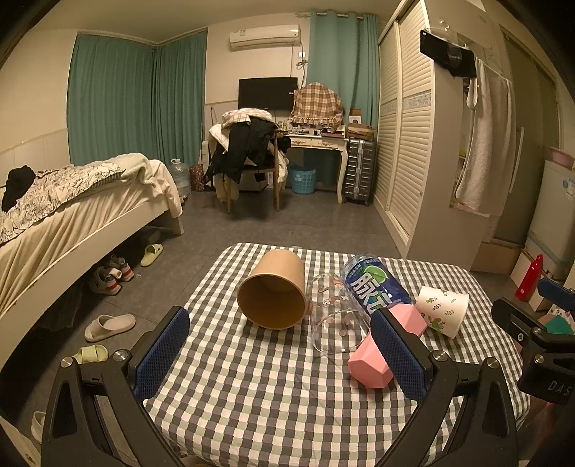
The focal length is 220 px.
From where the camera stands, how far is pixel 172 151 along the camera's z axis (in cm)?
286.0

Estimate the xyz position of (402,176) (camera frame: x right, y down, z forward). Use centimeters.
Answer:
(97.6, -55.6, 150.5)

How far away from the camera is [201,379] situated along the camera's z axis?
20.2 centimetres

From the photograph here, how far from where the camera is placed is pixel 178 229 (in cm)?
154.0

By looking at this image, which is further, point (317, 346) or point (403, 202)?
point (403, 202)

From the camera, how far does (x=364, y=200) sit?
219.4 centimetres

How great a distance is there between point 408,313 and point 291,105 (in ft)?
8.515

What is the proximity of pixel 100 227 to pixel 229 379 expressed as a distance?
1065 mm

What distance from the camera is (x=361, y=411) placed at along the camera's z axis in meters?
0.169

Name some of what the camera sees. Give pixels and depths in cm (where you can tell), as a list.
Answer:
- blue drink can (374,284): 26.7 cm
- clear glass cup (334,320)
- wardrobe (413,144): 123.8 cm
- pink faceted cup (369,363): 18.2 cm
- brown paper cup (273,291): 32.9 cm
- bed (72,216)

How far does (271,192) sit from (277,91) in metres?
1.245

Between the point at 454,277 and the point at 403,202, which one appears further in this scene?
the point at 403,202

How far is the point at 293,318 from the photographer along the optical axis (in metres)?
0.270

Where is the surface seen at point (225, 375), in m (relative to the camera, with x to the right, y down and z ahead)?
(-0.059, 0.143, 0.210)

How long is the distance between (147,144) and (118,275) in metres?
2.639

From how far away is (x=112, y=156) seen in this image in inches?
80.91

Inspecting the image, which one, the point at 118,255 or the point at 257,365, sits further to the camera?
the point at 118,255

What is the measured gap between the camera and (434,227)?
1090 mm
